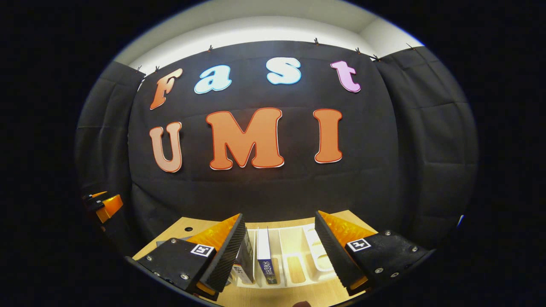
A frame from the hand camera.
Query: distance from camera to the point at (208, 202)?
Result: 65.9 cm
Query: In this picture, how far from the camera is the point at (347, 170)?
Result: 63.4 cm
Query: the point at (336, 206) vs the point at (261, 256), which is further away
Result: the point at (336, 206)
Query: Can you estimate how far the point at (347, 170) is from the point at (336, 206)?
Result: 24.0 cm
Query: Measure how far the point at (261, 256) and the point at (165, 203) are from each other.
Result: 77.9 cm
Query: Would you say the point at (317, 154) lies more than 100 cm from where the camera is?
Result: no
